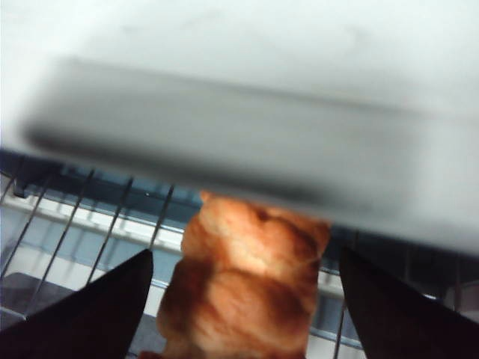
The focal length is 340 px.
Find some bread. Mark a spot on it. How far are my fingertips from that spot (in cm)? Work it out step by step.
Where the fingertips would meet: at (248, 259), depth ≈ 12.3 cm
Bread: at (238, 301), depth ≈ 10.1 cm
Forward = object depth − fingertip depth = 10.1 − 12.3 = -2.2 cm
Right of the fingertips ≈ -0.3 cm
Down from the fingertips ≈ 0.7 cm
Straight-line distance = √(forward² + right² + down²) = √((-2.2)² + (-0.3)² + 0.7²) = 2.3 cm
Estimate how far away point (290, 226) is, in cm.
10.6
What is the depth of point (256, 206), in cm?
10.9
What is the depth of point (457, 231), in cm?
8.9
